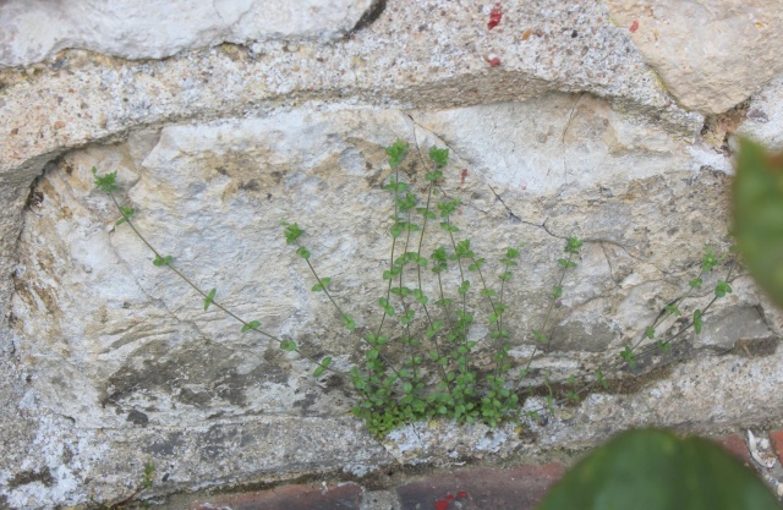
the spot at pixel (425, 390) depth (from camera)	690 mm
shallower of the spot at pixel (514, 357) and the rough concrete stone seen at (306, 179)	the rough concrete stone seen at (306, 179)
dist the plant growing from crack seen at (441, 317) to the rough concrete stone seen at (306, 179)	124 mm
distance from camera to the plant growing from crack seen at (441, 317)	659 mm
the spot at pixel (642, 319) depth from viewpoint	674 mm
